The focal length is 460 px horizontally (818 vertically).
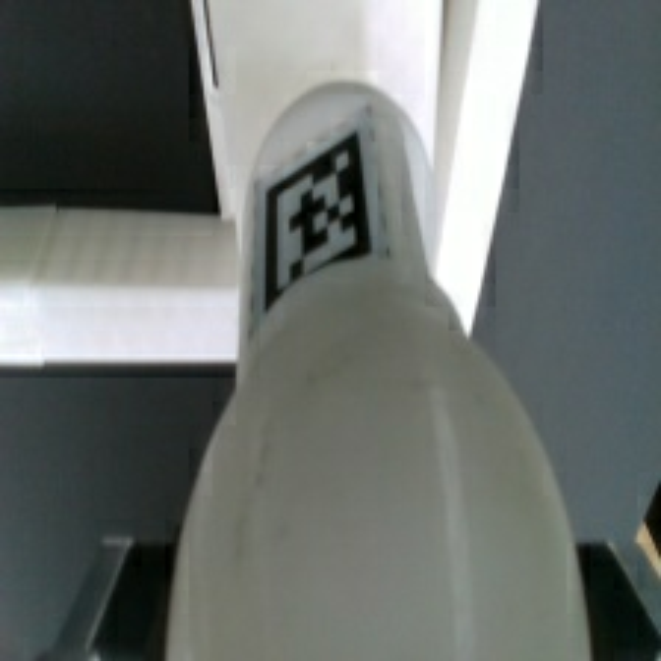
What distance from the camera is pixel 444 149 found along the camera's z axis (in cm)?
17.0

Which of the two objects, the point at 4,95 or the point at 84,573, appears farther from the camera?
the point at 84,573

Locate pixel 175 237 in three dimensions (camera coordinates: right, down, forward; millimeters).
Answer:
(-65, -20, 189)

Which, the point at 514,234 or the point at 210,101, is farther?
the point at 514,234

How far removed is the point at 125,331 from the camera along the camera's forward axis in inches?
6.89

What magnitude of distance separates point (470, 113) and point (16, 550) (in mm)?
263

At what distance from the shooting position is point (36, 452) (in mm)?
231

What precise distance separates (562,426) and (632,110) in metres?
0.107

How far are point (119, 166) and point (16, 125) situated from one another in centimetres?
3.6

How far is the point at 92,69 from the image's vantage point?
0.557 feet

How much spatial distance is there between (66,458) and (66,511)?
2.3 cm

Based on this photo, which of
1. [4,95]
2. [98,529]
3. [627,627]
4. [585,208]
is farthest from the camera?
[98,529]

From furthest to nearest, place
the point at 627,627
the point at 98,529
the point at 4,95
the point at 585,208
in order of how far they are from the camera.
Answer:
the point at 98,529, the point at 585,208, the point at 4,95, the point at 627,627

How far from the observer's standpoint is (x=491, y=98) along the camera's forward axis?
0.156 m

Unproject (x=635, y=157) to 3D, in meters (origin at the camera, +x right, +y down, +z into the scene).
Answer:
(0.134, -0.042, 0.208)

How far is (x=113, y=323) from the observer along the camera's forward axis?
174 mm

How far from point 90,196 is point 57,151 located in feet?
0.046

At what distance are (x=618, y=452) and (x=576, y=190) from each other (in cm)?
12.0

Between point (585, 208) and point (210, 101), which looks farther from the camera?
point (585, 208)

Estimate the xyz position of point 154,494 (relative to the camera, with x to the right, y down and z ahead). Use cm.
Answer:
(-9.6, 5.1, 24.9)

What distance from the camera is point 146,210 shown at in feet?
0.628

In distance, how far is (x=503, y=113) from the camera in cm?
15.9

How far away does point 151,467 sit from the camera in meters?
0.242
